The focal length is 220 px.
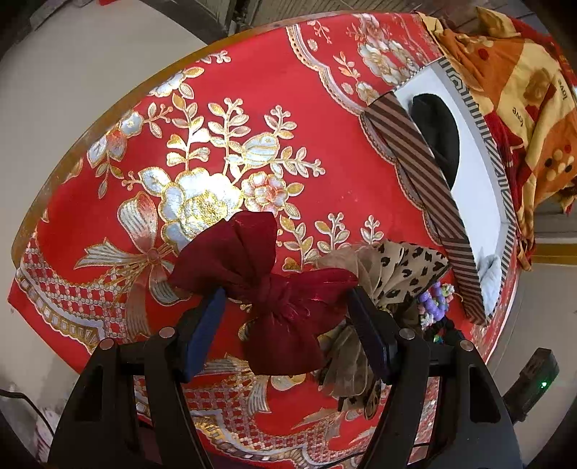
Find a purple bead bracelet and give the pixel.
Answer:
[434, 301]

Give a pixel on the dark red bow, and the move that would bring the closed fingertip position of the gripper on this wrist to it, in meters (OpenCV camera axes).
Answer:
(267, 289), offset (-0.009, -0.007, -0.017)

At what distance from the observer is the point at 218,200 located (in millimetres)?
123

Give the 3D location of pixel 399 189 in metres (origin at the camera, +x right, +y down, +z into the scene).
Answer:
(0.097, -0.039, 0.170)

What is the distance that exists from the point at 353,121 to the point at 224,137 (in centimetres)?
10.1

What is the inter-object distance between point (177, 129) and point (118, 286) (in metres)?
0.10

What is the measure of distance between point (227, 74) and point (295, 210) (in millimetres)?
104

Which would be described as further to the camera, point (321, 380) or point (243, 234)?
point (321, 380)

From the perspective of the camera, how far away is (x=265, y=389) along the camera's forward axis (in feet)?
0.43

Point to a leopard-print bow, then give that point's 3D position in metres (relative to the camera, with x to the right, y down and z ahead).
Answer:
[397, 267], at (0.075, 0.021, 0.136)

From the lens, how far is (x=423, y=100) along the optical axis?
0.16m

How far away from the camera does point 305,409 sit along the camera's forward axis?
14.3 centimetres

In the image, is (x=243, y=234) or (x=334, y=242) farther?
(x=334, y=242)

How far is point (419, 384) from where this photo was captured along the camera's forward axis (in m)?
0.05

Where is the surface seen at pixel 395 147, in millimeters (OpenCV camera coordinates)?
(92, -74, 159)

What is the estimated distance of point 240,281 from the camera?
11.1cm

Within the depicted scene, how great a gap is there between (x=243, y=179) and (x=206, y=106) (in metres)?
0.05

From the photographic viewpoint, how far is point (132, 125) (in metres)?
0.10

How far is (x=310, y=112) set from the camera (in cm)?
14.1
